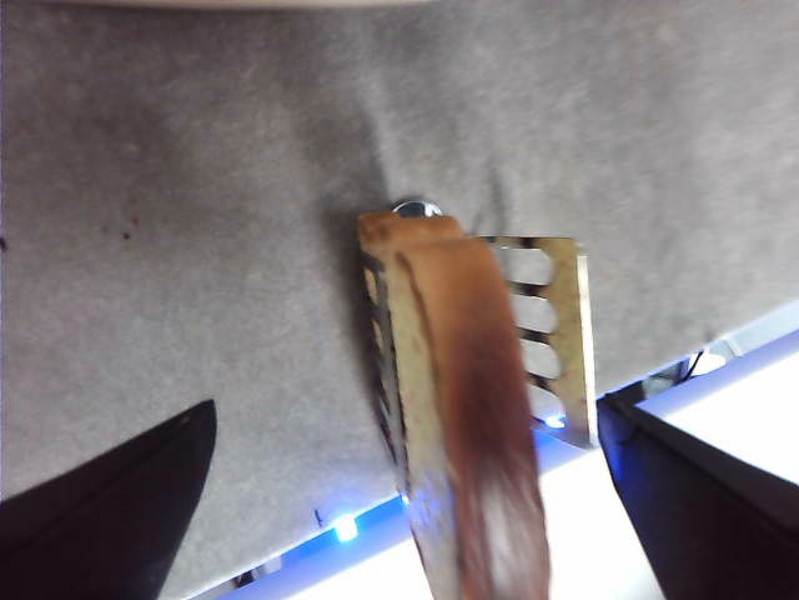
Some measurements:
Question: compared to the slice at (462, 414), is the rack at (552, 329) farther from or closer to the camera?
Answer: Farther

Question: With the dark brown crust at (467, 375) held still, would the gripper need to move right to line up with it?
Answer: Yes

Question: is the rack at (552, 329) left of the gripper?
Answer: No

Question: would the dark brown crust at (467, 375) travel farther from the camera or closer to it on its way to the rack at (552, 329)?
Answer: Farther

